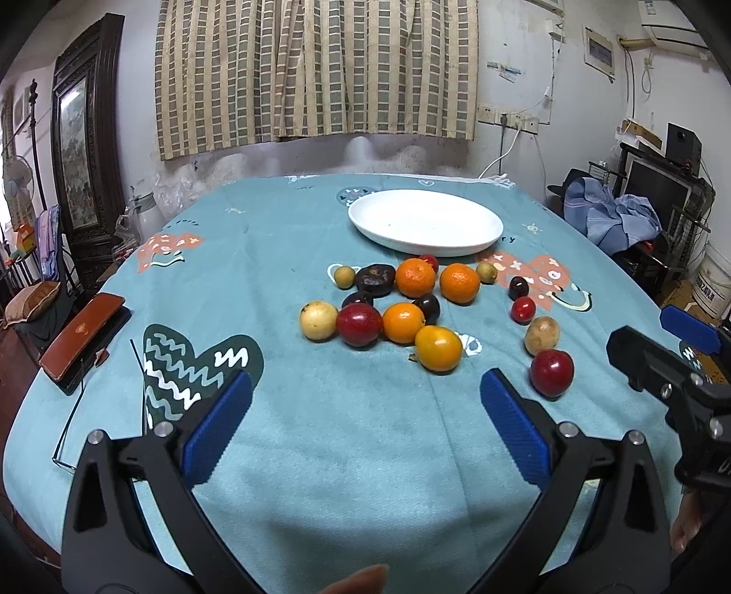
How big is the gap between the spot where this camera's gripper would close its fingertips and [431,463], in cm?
9.4

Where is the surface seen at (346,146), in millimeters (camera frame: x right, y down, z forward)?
(-88, -636, 1133)

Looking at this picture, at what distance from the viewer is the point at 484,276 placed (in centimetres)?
32.6

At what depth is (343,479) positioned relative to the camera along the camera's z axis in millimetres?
150

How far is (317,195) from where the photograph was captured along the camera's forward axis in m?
0.592

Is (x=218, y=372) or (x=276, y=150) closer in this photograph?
(x=218, y=372)

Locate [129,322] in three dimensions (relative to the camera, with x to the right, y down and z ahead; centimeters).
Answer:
(-29.1, 4.1, 25.4)

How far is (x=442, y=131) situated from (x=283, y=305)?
1064 mm

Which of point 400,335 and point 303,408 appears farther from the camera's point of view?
point 400,335

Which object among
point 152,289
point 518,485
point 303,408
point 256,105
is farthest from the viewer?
point 256,105

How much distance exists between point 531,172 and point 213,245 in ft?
4.750

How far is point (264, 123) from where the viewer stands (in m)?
0.929

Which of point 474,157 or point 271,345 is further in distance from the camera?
point 474,157

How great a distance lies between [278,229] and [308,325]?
0.267 m

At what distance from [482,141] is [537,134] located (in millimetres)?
334

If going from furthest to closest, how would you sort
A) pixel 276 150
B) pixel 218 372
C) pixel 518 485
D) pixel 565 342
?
pixel 276 150 → pixel 565 342 → pixel 218 372 → pixel 518 485

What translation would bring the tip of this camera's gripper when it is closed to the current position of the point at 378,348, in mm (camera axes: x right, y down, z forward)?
(12, 18, 120)

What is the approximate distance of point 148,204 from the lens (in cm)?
78.8

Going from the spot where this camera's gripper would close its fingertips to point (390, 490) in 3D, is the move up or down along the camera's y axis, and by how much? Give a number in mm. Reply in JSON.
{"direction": "down", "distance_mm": 91}

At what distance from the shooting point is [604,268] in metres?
0.361

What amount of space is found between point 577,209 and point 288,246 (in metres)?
1.175

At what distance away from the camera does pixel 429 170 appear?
3.952ft

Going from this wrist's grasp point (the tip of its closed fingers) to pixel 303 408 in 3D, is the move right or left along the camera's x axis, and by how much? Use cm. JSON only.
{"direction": "left", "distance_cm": 4.7}

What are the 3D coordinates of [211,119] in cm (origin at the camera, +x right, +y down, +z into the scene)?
(-70.0, -77.4, 95.8)

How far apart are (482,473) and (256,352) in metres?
0.208

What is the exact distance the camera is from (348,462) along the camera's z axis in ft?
0.525

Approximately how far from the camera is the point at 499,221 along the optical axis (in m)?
0.424
